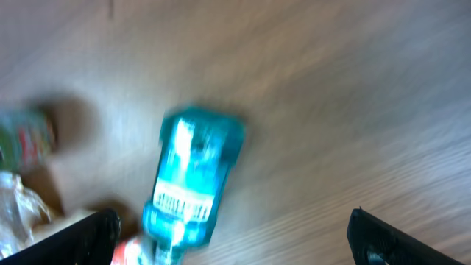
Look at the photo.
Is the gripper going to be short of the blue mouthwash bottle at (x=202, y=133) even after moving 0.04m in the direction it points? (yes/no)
yes

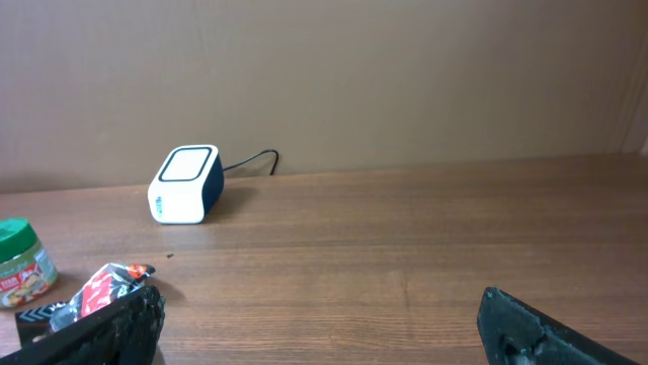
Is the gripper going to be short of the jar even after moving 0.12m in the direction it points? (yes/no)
yes

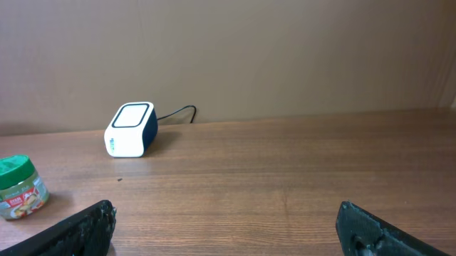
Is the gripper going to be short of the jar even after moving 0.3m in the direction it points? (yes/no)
no

